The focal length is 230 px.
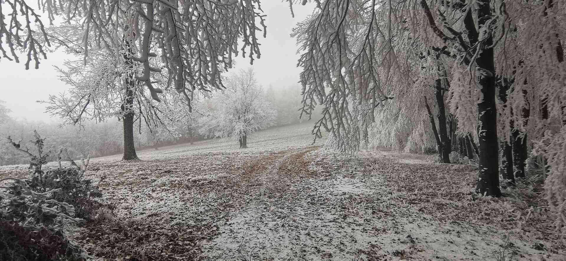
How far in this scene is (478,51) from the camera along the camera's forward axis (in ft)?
12.5

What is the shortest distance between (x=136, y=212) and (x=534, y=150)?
5.85m

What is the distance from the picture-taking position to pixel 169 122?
412 inches

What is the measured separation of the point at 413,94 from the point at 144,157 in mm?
13262

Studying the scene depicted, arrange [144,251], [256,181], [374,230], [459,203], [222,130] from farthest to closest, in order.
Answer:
[222,130] > [256,181] > [459,203] > [374,230] > [144,251]

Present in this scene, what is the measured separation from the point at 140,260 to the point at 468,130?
508 cm

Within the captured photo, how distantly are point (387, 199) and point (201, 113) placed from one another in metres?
9.40

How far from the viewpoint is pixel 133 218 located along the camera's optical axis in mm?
3725

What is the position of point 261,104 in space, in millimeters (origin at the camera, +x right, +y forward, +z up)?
(-2033, 21391, 2401)

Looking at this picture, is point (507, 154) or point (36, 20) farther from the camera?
point (507, 154)

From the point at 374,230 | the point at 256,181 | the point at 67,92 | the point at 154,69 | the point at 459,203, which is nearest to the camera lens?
the point at 154,69

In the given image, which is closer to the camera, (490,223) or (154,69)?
(154,69)

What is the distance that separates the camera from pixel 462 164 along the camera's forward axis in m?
8.35

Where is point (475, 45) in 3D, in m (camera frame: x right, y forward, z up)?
(3.54, 4.24, 1.56)

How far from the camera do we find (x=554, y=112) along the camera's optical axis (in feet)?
8.79

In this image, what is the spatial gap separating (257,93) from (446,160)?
50.7 ft

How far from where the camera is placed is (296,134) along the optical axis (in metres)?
28.9

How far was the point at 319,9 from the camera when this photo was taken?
2.83 metres

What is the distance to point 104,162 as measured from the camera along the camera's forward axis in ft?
31.4

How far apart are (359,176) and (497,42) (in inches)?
179

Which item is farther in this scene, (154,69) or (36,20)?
(36,20)

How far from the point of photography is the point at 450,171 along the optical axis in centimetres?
754

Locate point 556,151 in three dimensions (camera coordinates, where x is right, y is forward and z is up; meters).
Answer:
(2.92, 2.47, -0.22)
